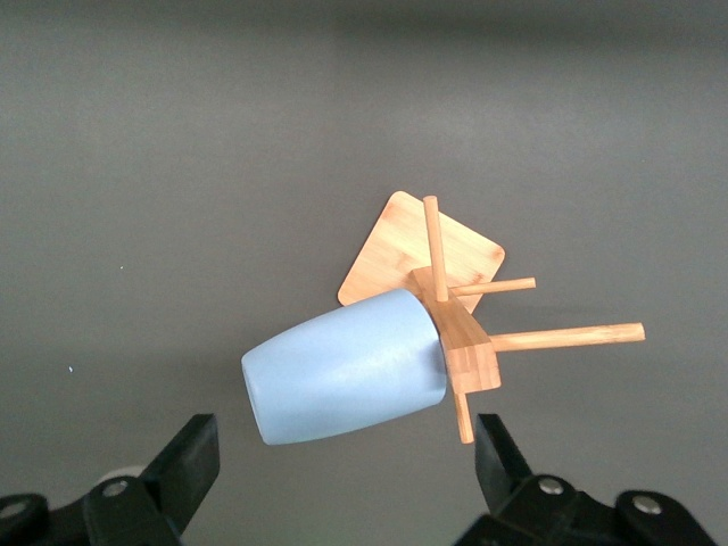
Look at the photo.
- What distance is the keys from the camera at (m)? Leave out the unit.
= Not found.
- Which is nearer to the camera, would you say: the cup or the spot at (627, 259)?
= cup
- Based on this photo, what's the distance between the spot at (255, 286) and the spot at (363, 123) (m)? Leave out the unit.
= 0.251
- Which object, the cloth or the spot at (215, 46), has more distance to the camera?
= Not visible.
